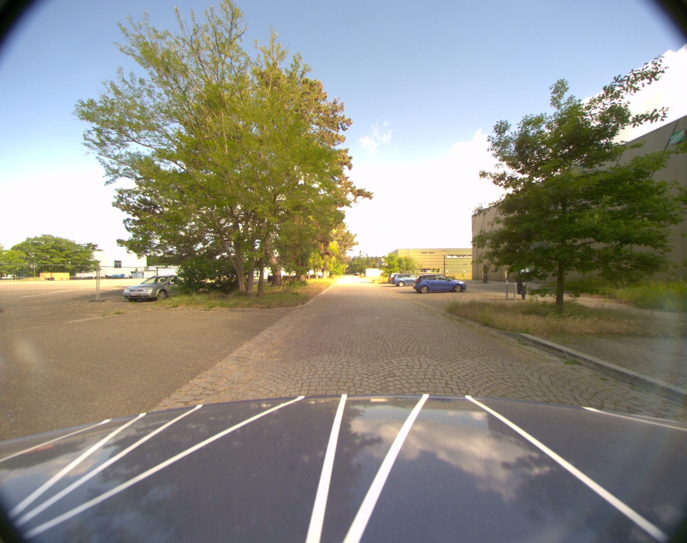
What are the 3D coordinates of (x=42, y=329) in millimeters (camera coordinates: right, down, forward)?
(-9490, 1740, 7567)

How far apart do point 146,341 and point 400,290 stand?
2002 centimetres

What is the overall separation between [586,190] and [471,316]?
180 inches

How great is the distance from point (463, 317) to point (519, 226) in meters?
3.50

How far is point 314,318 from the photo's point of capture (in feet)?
30.2

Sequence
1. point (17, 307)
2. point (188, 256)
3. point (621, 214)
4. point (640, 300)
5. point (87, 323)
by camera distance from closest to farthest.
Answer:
point (621, 214) → point (87, 323) → point (640, 300) → point (17, 307) → point (188, 256)

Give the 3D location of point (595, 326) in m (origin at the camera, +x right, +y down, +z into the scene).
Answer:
(5.85, 1.21, 5.62)

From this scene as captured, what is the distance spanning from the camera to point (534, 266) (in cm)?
832

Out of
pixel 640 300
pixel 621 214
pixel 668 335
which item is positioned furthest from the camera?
pixel 640 300

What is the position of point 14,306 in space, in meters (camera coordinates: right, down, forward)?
(-17.25, 1.67, 12.62)

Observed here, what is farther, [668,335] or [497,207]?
[497,207]

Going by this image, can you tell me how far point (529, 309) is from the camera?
9.72m

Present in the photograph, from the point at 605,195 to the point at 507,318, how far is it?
4.26m

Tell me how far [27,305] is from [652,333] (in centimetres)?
2515

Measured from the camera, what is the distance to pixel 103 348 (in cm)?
544

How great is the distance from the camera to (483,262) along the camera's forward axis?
307 inches

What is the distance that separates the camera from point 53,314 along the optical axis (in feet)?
33.5

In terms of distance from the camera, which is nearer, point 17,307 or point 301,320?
point 301,320

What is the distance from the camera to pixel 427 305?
1286cm

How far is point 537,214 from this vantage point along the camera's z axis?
6.64 metres

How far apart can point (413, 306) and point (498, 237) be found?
5.70 metres

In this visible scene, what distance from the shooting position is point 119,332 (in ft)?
22.9
